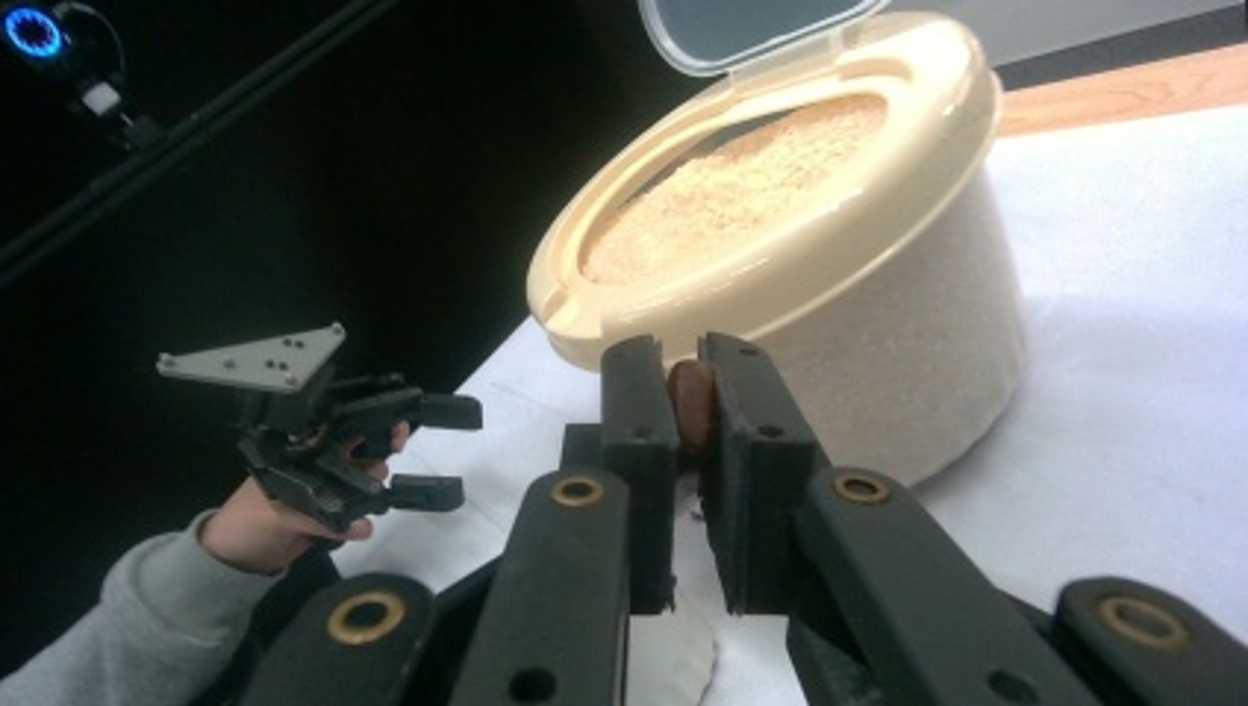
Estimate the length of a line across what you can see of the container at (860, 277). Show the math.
Actual span ≈ 19.4 cm
Opposite edges: (633, 143), (1016, 287)
Span in the image = sqrt((1016 - 633)^2 + (287 - 143)^2) = 409 px
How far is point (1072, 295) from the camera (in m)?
0.30
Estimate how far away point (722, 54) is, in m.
0.32
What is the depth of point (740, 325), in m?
0.20
